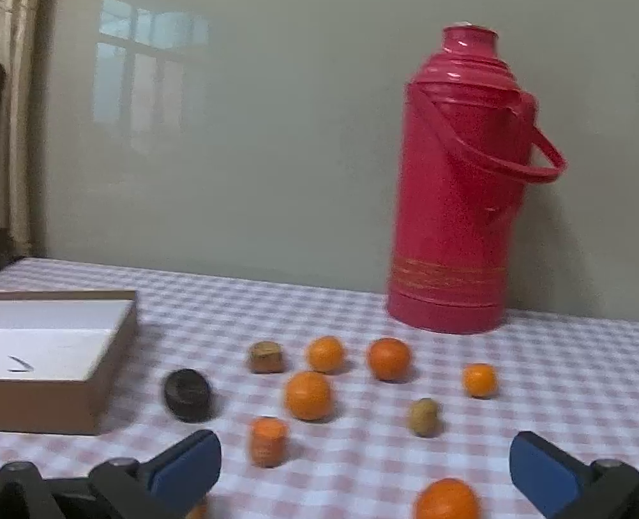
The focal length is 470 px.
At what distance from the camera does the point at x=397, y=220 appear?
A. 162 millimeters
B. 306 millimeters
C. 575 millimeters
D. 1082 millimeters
C.
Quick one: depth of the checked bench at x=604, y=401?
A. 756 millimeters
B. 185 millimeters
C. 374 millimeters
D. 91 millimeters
C.
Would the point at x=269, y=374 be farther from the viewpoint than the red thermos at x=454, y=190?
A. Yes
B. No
B.
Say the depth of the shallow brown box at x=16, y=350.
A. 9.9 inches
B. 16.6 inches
B.
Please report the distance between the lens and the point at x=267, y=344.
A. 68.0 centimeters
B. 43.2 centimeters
B.
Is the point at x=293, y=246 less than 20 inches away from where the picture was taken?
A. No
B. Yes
A.
